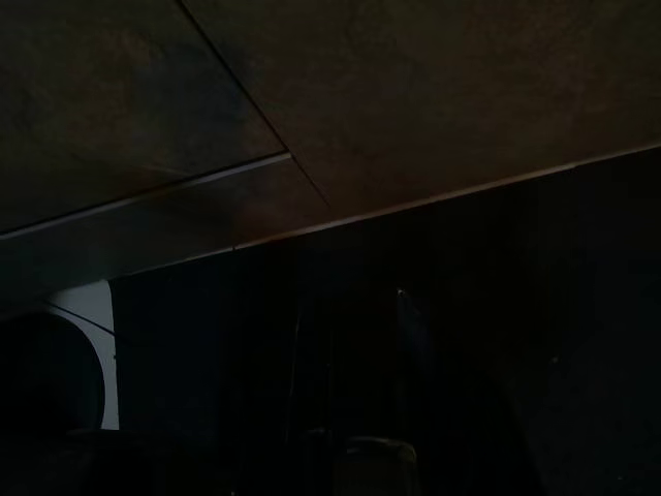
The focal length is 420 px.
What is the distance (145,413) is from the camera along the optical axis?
2.329 ft

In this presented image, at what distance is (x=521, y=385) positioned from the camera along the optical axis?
578mm

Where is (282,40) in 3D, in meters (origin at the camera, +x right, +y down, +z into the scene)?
(-0.028, -0.119, 0.248)

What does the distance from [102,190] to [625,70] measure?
477 mm

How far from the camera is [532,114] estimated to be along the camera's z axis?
39.8 centimetres

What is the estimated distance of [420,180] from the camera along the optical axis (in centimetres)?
52.1

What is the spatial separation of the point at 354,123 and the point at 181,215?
242mm

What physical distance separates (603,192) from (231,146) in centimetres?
52.3

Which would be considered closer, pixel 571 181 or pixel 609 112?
pixel 609 112

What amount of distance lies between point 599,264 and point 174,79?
1.910ft

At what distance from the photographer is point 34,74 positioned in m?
0.244

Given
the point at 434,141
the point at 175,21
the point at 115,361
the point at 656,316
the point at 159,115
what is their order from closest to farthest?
the point at 175,21, the point at 159,115, the point at 434,141, the point at 656,316, the point at 115,361

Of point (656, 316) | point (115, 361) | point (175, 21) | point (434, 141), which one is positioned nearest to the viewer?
point (175, 21)

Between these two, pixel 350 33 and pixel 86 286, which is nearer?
pixel 350 33

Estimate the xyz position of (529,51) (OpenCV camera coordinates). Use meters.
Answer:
(0.145, -0.138, 0.302)

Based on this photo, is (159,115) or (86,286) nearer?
(159,115)

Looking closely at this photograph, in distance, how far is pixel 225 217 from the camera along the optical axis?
1.709ft

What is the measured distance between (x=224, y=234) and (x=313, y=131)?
0.279m

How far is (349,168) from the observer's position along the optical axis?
44.4 cm

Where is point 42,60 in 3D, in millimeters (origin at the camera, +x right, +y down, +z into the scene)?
(-161, -101, 235)

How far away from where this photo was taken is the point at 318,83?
0.291 meters

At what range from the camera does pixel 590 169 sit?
0.594 metres

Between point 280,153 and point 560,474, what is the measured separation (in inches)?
21.56
